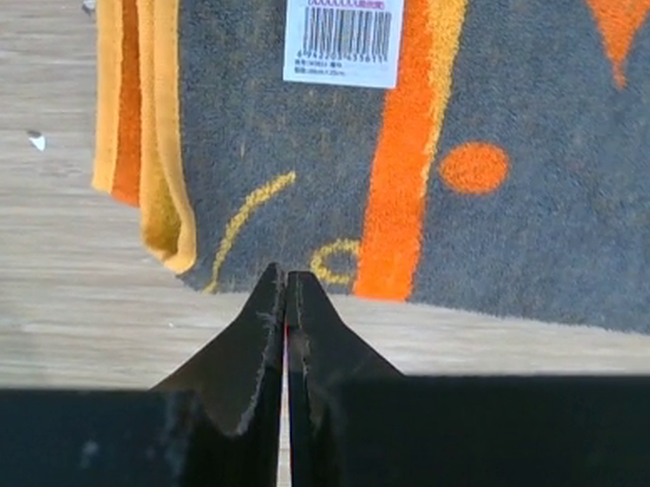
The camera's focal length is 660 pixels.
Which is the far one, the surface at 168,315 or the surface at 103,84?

the surface at 168,315

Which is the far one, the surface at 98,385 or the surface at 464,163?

the surface at 98,385

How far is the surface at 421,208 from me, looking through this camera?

20.1 cm

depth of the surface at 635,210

20.0 cm

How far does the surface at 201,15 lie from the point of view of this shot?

17.6 cm

